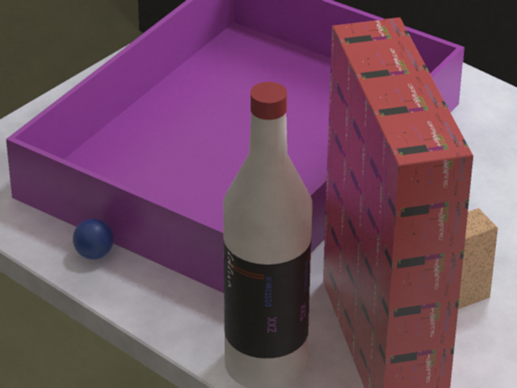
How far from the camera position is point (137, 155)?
1.865 m

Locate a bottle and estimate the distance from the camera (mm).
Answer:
(266, 254), 1497 mm

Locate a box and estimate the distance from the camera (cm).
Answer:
[393,208], 140.9 cm

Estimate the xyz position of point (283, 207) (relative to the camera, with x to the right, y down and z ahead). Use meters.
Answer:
(0.021, 0.011, 1.479)

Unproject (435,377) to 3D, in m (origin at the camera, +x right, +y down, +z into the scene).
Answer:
(0.153, 0.158, 1.532)

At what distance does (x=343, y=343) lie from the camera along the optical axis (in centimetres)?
164.6

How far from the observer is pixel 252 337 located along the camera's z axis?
1.559m

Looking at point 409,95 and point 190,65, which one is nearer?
point 409,95

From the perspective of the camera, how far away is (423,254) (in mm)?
1440

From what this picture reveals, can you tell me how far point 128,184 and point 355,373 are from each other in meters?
0.351

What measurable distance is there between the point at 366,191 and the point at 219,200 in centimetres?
34.1

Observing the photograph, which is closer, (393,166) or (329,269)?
(393,166)

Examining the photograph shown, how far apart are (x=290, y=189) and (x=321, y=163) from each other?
379 millimetres

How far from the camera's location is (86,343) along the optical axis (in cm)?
266.7

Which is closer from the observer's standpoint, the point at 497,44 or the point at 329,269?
the point at 329,269

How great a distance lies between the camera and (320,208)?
5.670ft

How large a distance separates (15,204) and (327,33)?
0.420m

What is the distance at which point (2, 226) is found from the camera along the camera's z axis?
1777mm

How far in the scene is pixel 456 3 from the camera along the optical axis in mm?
2743
